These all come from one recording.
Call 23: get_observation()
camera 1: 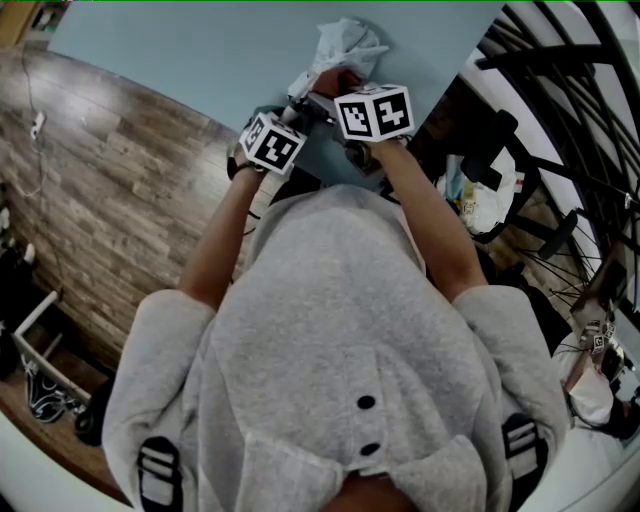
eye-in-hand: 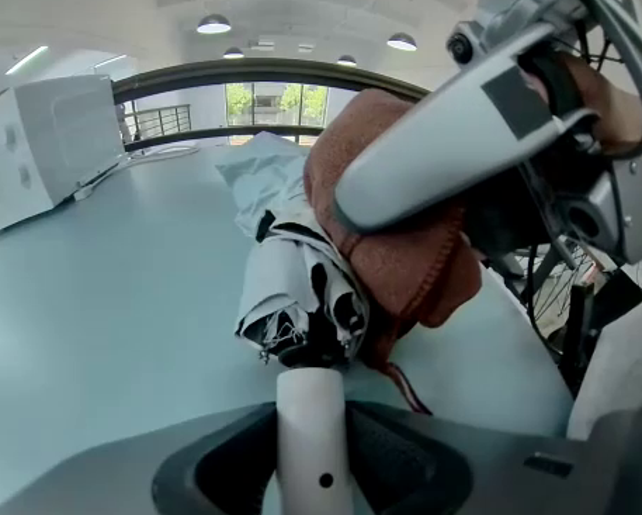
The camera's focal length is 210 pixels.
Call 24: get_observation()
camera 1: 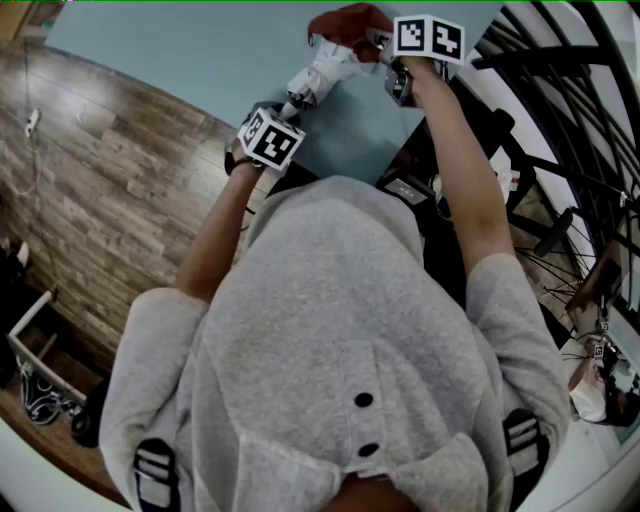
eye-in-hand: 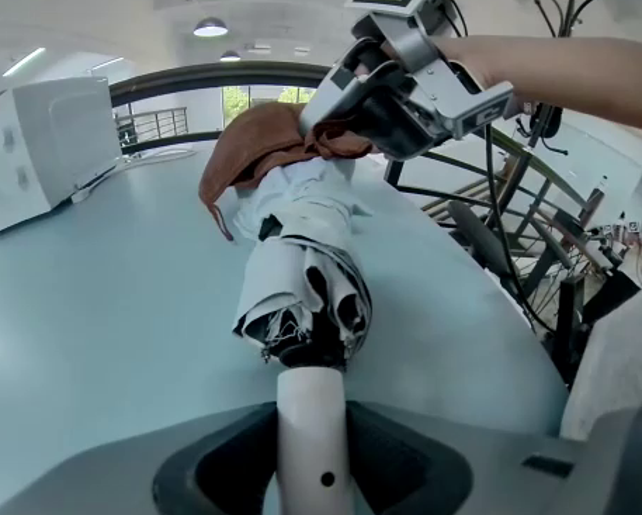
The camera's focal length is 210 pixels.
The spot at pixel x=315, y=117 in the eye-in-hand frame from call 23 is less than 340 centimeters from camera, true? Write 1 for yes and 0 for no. 0
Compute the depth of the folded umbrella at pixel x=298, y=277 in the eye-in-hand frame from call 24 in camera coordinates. Looks like 9.7 centimeters.
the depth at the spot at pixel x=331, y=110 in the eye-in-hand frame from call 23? I'd say 500.0 centimeters.
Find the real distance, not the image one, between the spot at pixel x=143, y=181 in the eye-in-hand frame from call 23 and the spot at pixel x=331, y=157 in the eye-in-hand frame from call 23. About 44.7 centimeters, straight-line.
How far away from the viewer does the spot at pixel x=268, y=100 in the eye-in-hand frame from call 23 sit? Roughly 469.3 centimeters.
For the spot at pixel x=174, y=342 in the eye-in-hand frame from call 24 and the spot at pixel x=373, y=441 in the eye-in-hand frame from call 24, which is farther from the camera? The spot at pixel x=174, y=342 in the eye-in-hand frame from call 24 sits farther back.
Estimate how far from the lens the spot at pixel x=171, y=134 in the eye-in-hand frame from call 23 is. Approximately 61.6 centimeters.
